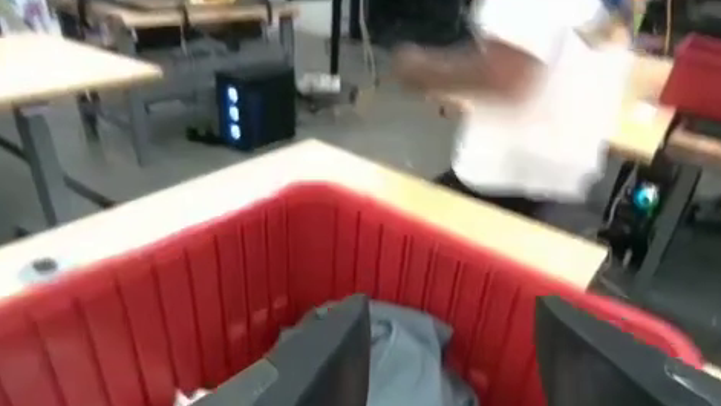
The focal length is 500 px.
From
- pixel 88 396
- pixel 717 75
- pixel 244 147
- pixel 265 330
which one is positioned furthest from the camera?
pixel 244 147

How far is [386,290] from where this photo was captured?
1.794 ft

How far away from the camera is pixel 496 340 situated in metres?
0.477

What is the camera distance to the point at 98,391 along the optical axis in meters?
0.441

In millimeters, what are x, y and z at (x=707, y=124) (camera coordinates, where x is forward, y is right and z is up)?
(1663, 1235, 281)

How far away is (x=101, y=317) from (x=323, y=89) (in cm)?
354.4

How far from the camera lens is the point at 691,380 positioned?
0.061 metres

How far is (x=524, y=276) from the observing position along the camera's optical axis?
440mm

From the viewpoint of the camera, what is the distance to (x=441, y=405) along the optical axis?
41.5 cm

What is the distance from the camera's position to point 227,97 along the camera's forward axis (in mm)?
2949

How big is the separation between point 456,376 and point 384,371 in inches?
4.97

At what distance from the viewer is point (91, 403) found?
1.444 feet

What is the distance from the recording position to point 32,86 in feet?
5.264

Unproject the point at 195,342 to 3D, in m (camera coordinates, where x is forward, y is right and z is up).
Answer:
(0.514, -0.168, -0.143)

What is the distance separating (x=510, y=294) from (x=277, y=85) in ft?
9.172

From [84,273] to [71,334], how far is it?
5.1 cm

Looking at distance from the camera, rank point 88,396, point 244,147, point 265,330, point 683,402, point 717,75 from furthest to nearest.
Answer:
1. point 244,147
2. point 717,75
3. point 265,330
4. point 88,396
5. point 683,402

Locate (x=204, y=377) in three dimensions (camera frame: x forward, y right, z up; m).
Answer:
(0.540, -0.168, -0.189)

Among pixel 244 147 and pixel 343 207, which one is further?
pixel 244 147

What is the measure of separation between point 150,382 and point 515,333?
0.354 meters

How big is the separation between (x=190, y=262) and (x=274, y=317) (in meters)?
0.164

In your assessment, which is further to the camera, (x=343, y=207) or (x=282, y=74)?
(x=282, y=74)

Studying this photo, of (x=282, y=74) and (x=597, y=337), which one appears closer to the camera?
(x=597, y=337)
